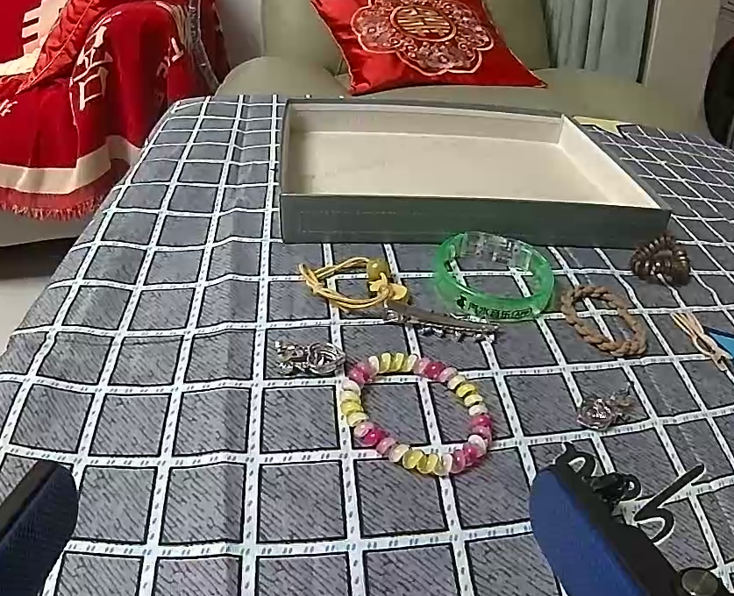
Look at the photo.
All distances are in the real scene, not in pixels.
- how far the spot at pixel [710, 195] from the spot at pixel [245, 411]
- 521 mm
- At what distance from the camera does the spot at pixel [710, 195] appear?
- 488 mm
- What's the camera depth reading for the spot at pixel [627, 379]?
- 265 mm
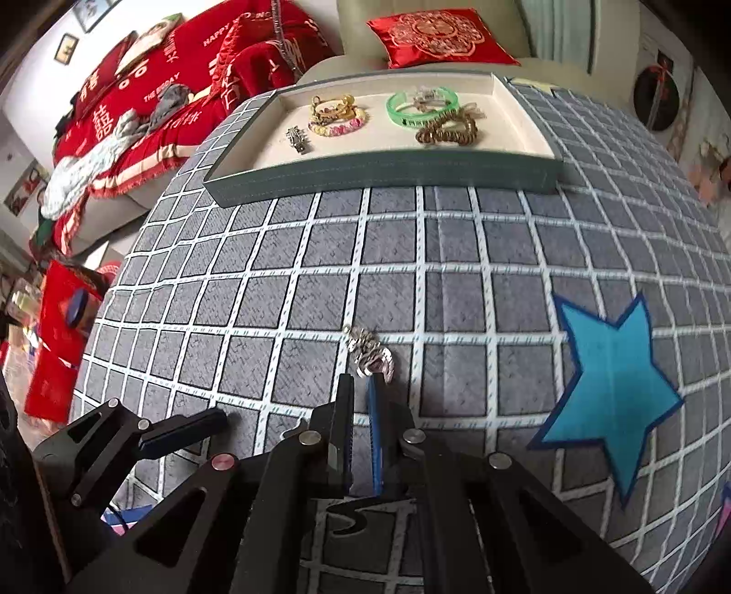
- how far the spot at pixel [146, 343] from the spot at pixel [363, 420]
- 187 mm
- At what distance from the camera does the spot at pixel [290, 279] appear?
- 175 mm
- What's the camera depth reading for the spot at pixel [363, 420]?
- 130 mm
